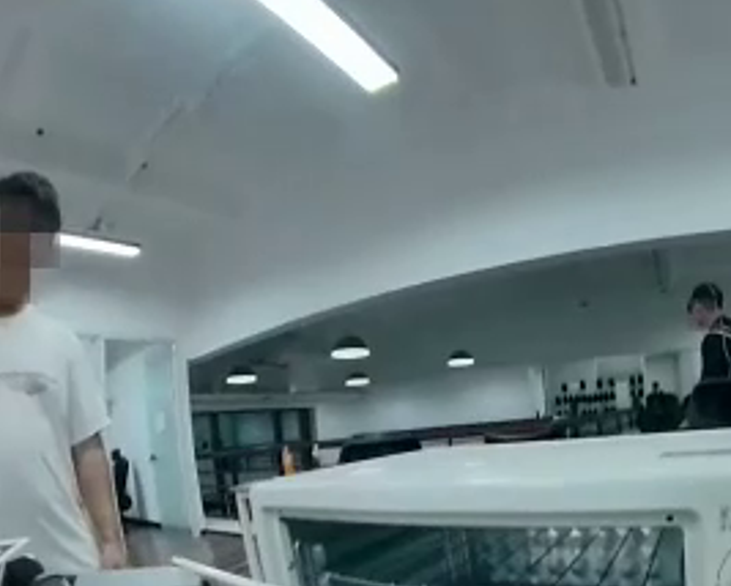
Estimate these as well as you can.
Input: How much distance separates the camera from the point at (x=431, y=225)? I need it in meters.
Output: The point at (x=431, y=225) sits about 3.249 meters away.
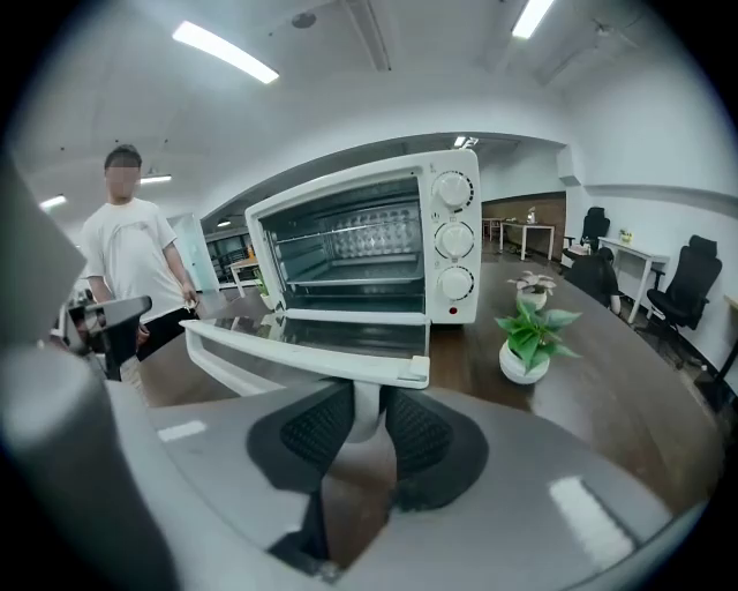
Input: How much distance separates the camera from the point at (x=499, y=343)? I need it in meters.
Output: The point at (x=499, y=343) sits about 0.225 meters away.
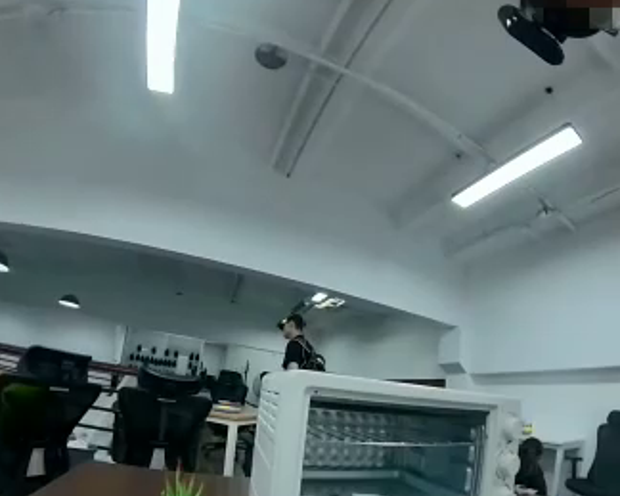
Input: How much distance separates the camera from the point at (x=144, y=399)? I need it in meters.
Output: The point at (x=144, y=399) sits about 1.233 meters away.
